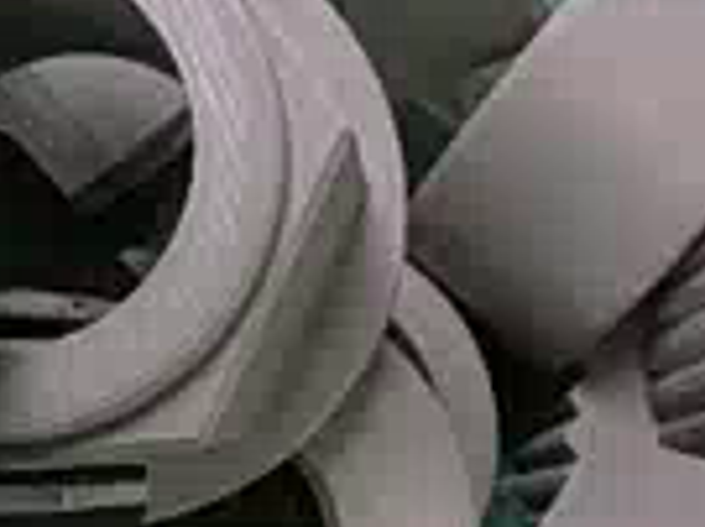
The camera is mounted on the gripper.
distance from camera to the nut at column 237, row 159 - 14.2 cm
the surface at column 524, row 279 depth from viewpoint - 23.9 cm
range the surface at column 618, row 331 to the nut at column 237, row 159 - 14.0 cm
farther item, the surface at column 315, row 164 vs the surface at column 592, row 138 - The surface at column 592, row 138
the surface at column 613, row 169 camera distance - 22.6 cm
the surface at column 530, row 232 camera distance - 23.4 cm
